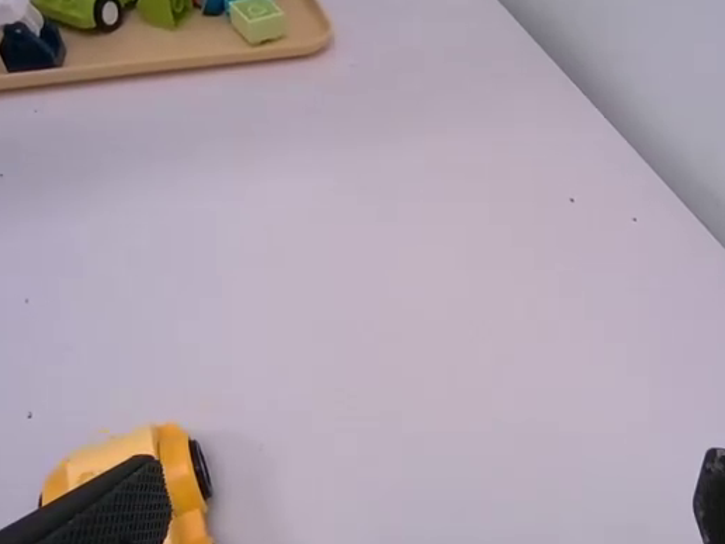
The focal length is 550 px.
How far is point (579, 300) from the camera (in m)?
0.35
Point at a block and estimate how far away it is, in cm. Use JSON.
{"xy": [260, 21], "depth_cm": 43.6}
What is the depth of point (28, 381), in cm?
26.8
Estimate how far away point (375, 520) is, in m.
0.26
